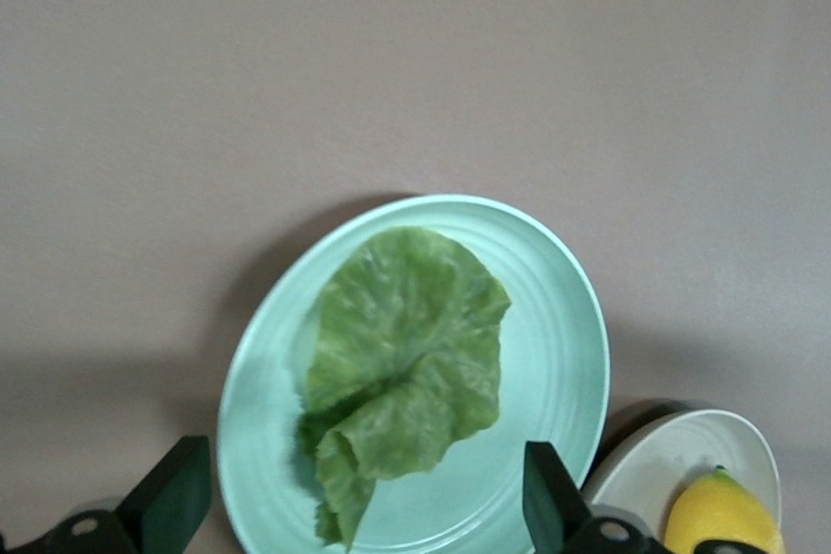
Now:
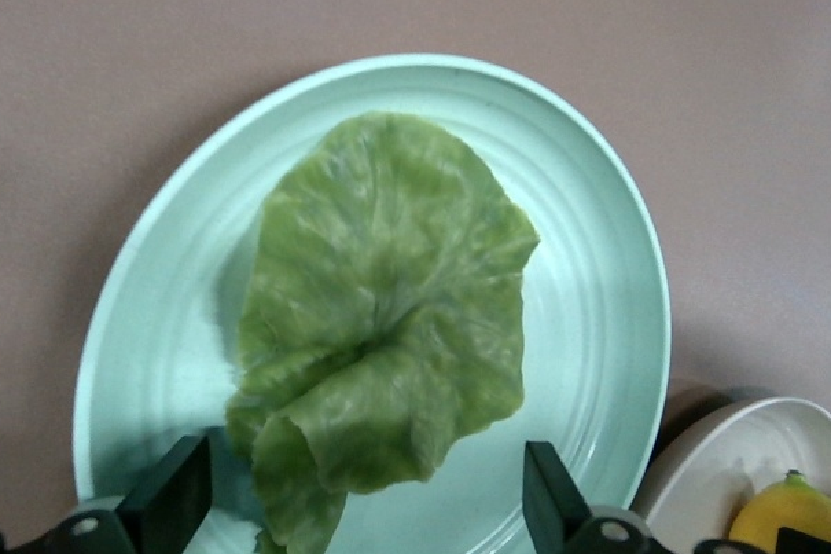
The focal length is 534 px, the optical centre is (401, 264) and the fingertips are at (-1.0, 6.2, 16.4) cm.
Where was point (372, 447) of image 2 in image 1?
[393, 449]
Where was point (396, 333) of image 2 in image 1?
[409, 373]
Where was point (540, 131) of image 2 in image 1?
[510, 229]
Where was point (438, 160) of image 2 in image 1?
[438, 255]
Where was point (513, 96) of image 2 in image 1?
[490, 212]
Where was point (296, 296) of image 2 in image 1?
[344, 353]
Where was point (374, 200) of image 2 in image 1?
[394, 283]
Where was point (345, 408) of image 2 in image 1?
[376, 425]
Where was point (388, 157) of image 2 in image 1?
[403, 255]
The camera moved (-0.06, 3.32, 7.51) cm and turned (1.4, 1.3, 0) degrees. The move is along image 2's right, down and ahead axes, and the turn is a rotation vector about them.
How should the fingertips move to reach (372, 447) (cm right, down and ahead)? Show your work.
In image 1: (393, 449)
Lens distortion: small
Without the rotation = (393, 449) rotated by (-1.4, -1.3, 0) degrees = (381, 464)
Shift in y = 464 - 447 = 17 px
Pixels from centre = 464 - 264 = 200 px
Depth = (focal length · move down - pixels from centre · move ahead) / shift = (534 · 3.32 - 200 · 7.51) / 17 = (1772.88 - 1502) / 17 = 270.88 / 17 = 15.9 cm
Right of the camera = (x - centre x) · depth / focal length = (372 - 401) · 15.9 / 534 = -0.9 cm
Down from the camera = (y - centre y) · depth / focal length = (447 - 264) · 15.9 / 534 = 5.4 cm
Offset = (right, down, depth) - fingertips = (-0.9, 5.4, 15.9) - (-1.0, 6.2, 16.4) = (0.1, -0.8, -0.5) cm
Between the fingers? yes
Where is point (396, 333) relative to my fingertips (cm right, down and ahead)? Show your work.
In image 1: (409, 373)
Lens distortion: small
Without the rotation = (409, 373) rotated by (-1.4, -1.3, 0) degrees = (397, 387)
Shift in y = 387 - 333 = 54 px
Pixels from centre = 387 - 264 = 123 px
Depth = (focal length · move down - pixels from centre · move ahead) / shift = (534 · 3.32 - 123 · 7.51) / 54 = (1772.88 - 923.73) / 54 = 849.15 / 54 = 15.7 cm
Right of the camera = (x - centre x) · depth / focal length = (396 - 401) · 15.7 / 534 = -0.1 cm
Down from the camera = (y - centre y) · depth / focal length = (333 - 264) · 15.7 / 534 = 2.0 cm
Offset = (right, down, depth) - fingertips = (-0.1, 2.0, 15.7) - (-1.0, 6.2, 16.4) = (0.9, -4.2, -0.7) cm
Between the fingers? no
